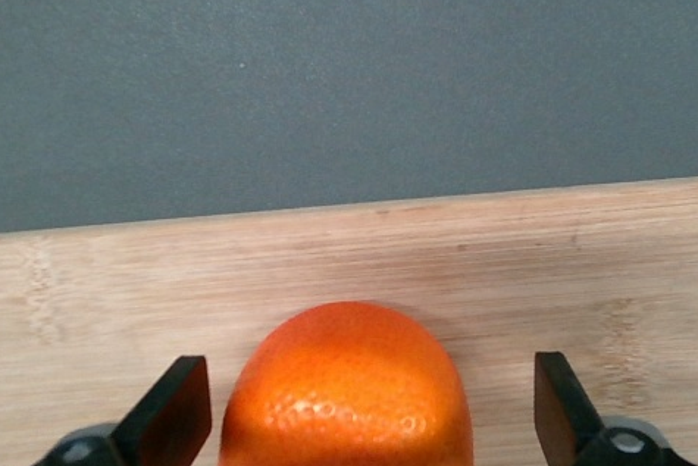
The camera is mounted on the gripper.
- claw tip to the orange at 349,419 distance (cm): 3.2
